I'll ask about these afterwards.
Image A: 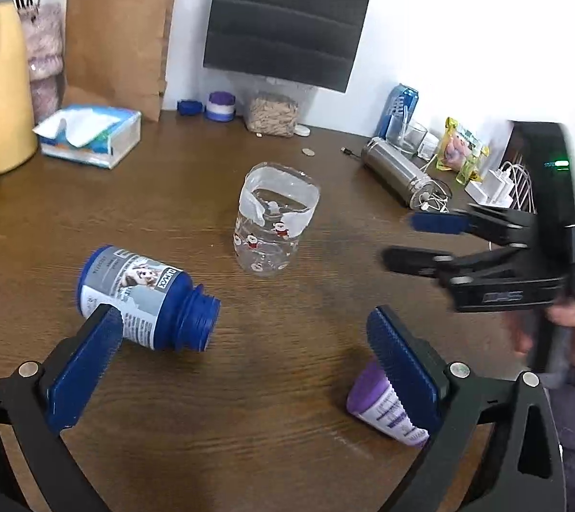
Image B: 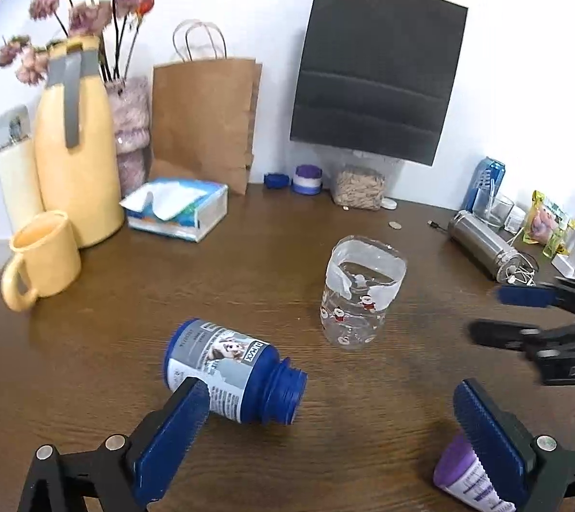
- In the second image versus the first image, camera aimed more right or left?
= left
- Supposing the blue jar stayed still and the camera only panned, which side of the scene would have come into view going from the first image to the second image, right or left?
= left
